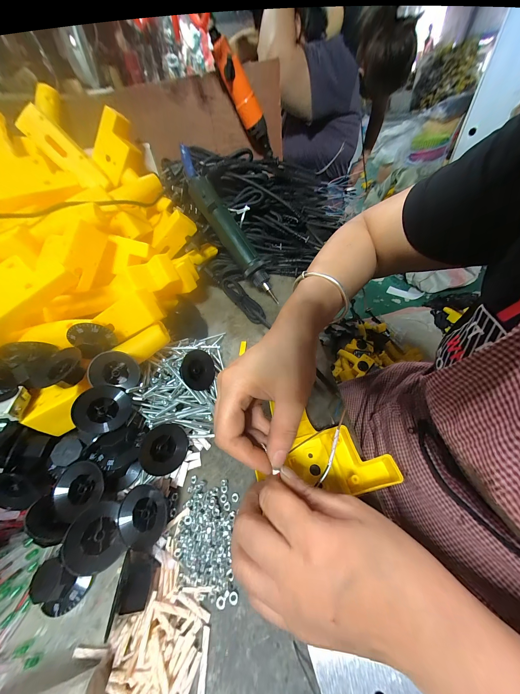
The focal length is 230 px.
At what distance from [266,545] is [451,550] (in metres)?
0.274

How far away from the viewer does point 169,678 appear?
0.510 feet

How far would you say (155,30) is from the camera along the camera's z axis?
49.85 inches

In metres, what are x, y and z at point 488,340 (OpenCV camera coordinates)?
(0.191, -0.006, 0.192)

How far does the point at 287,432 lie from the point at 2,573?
0.282m

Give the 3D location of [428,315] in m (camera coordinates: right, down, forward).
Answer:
(1.021, -0.190, 1.386)

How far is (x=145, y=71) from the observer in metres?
1.011

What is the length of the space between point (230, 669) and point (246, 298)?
0.383 m

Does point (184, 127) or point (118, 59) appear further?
point (118, 59)

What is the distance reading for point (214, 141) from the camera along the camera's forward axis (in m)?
0.493

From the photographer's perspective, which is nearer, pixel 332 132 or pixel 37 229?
pixel 37 229

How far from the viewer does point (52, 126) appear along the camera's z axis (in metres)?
0.348

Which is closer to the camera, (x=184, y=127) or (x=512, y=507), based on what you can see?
(x=512, y=507)

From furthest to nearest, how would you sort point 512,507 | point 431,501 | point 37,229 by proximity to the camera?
1. point 37,229
2. point 431,501
3. point 512,507

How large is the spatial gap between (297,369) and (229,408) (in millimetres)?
57

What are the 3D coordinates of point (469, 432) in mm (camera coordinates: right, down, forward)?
(184, 75, 201)

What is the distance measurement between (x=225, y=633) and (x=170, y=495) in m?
0.110

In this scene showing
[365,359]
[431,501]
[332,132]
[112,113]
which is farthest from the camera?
[365,359]

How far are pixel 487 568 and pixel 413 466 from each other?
0.104 metres

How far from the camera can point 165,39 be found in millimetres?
1299

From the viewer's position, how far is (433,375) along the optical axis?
223mm

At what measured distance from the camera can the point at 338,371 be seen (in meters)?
1.132

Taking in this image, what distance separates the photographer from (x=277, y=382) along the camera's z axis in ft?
0.551
